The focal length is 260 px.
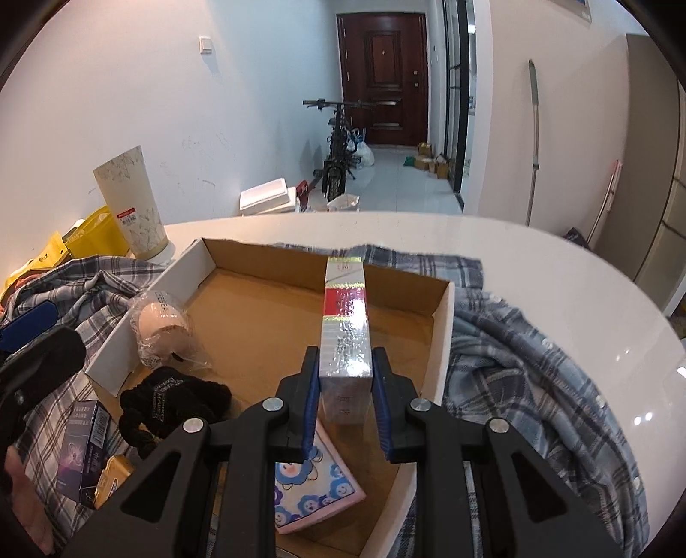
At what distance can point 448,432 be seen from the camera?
66mm

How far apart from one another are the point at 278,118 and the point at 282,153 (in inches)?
10.61

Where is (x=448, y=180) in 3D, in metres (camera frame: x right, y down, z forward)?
(1.102, -1.100, 2.404)

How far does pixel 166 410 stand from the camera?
0.115 m

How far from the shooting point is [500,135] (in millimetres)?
941

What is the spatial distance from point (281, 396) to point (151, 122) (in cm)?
103.4

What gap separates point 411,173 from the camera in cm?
258.2

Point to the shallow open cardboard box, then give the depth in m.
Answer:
[444, 318], 0.156 m

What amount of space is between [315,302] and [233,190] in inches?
48.83

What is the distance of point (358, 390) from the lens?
0.113 m

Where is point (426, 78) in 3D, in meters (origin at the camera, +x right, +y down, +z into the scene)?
(1.172, -2.866, 2.653)

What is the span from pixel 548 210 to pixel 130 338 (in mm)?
1671

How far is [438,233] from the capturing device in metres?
0.313

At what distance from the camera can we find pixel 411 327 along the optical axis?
0.192m

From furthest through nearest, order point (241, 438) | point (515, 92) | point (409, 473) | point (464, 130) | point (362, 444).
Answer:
point (464, 130)
point (515, 92)
point (362, 444)
point (409, 473)
point (241, 438)

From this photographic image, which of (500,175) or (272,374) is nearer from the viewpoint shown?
(272,374)

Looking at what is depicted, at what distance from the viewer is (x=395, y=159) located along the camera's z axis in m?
2.962

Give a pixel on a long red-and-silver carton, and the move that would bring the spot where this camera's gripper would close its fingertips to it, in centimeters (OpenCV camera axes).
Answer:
(345, 326), offset (0.1, -1.7, -0.4)

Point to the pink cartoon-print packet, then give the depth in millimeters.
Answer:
(315, 483), 103 millimeters

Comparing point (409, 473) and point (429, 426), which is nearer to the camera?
point (429, 426)
